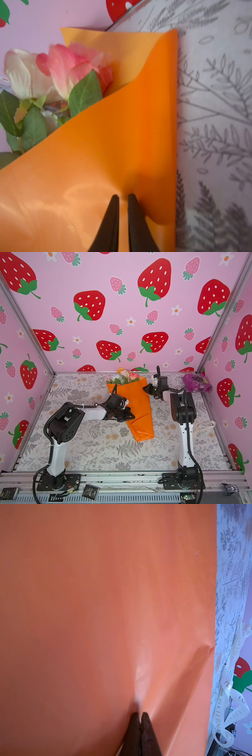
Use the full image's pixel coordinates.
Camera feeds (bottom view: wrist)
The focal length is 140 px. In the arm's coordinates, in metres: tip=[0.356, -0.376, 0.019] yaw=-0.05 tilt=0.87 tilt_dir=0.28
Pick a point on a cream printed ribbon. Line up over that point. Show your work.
Cream printed ribbon: pixel (227, 703)
Spot straight below the gripper: (134, 717)
Gap right in the image ≈ 0.303 m
Gap up in the image ≈ -0.145 m, ignoring height (the point only appears above the landing spot because of the viewpoint)
Image right, in the arm's axes = (cos(yaw), sin(yaw)) = (cos(-0.05), sin(-0.05)) = (0.999, -0.050)
Image up, in the arm's axes = (-sin(yaw), cos(yaw)) = (0.050, 0.999)
Move = gap right × image right + gap up × image up = 0.303 × (0.999, -0.050) + (-0.145) × (0.050, 0.999) = (0.295, -0.160) m
Target = tip + move = (0.356, -0.376) + (0.295, -0.160) = (0.651, -0.536) m
Distance to move = √(0.295² + (-0.160)²) = 0.336 m
Lined up before moving (within 0.02 m)? 0.336 ≥ 0.02, so no
